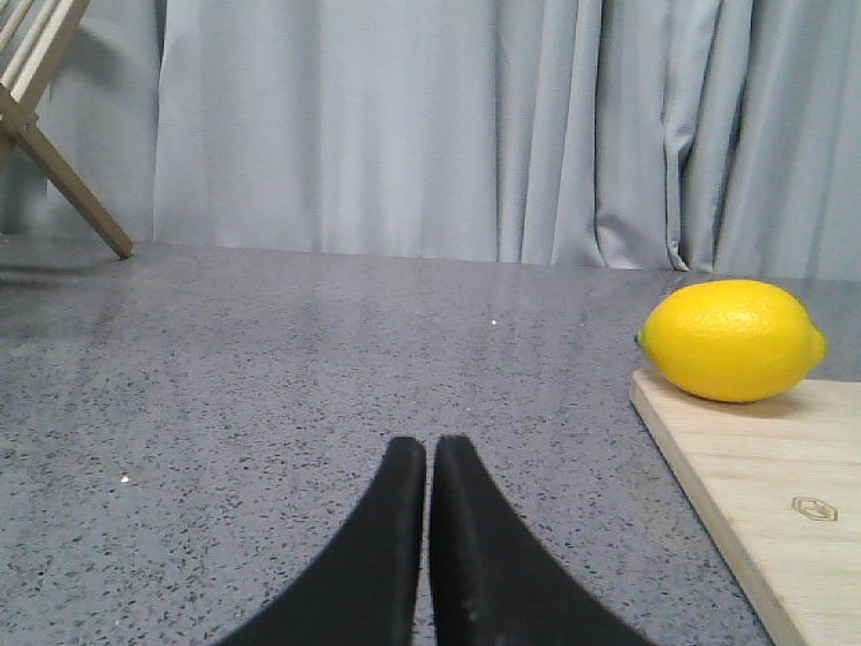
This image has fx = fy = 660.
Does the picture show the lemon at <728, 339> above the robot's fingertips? yes
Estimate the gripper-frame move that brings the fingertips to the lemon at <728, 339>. right: 0.155 m; down: 0.068 m; forward: 0.211 m
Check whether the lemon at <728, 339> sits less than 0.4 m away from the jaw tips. yes
